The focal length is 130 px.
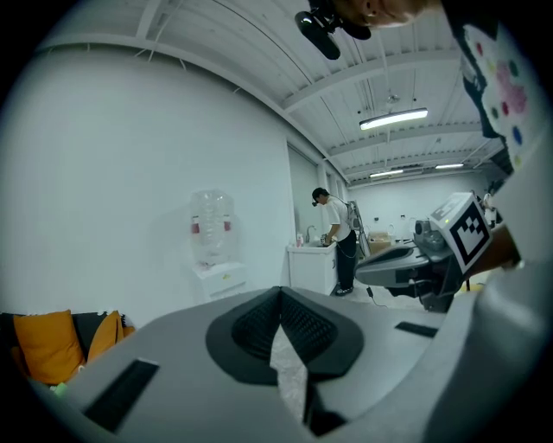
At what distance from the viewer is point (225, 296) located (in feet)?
2.17

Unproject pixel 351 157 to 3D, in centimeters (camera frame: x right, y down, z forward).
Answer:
(234.3, -203.3, 352.2)

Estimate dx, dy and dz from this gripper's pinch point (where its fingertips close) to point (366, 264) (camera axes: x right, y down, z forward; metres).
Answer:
(0.126, 0.009, 0.057)

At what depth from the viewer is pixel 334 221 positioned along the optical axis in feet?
5.07

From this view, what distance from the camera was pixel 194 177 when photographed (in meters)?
0.84

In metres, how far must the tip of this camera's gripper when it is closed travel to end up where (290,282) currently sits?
1.67

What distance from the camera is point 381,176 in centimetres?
415.0

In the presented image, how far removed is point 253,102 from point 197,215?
1.74 metres

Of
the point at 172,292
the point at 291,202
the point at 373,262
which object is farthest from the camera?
the point at 291,202

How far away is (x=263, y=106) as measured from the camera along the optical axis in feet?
5.03

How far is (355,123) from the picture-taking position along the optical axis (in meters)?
2.03

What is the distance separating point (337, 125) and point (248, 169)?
89.89 inches

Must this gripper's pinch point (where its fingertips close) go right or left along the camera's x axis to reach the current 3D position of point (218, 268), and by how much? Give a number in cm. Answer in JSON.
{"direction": "left", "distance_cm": 35.2}

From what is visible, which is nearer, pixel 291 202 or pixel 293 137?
pixel 291 202

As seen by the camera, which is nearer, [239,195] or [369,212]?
[239,195]

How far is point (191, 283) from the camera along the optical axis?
29.78 inches

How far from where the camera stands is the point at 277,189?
1583mm

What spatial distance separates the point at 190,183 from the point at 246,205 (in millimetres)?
524

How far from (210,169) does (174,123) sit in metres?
0.48

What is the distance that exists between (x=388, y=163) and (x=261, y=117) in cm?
461.1

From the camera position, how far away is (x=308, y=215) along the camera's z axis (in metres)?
2.65

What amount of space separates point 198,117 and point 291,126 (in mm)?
1804

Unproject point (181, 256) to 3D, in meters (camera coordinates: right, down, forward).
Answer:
(-0.627, 0.226, 0.735)

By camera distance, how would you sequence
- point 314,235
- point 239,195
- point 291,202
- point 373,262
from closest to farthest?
point 373,262
point 239,195
point 291,202
point 314,235

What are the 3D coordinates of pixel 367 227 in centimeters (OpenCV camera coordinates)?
(365.6, 22.3, 461.2)

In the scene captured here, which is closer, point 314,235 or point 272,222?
point 272,222

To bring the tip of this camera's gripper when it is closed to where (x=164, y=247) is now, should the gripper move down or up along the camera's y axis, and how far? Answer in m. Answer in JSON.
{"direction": "down", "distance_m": 0.106}
